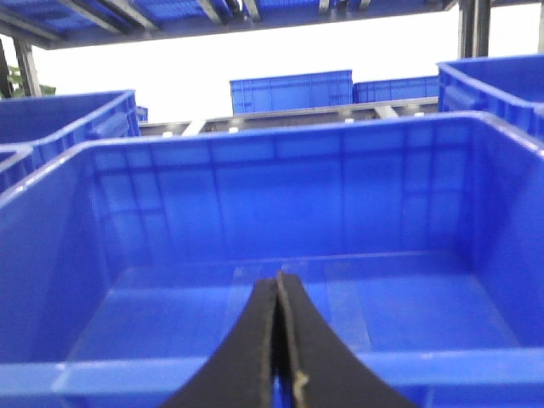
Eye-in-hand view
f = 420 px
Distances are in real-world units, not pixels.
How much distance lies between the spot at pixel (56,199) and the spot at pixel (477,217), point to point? About 411 mm
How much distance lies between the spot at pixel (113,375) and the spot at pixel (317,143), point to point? About 318 mm
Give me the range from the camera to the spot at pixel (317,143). About 437 mm
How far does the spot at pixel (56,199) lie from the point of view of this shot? About 391 mm
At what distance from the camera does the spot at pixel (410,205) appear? About 462 mm
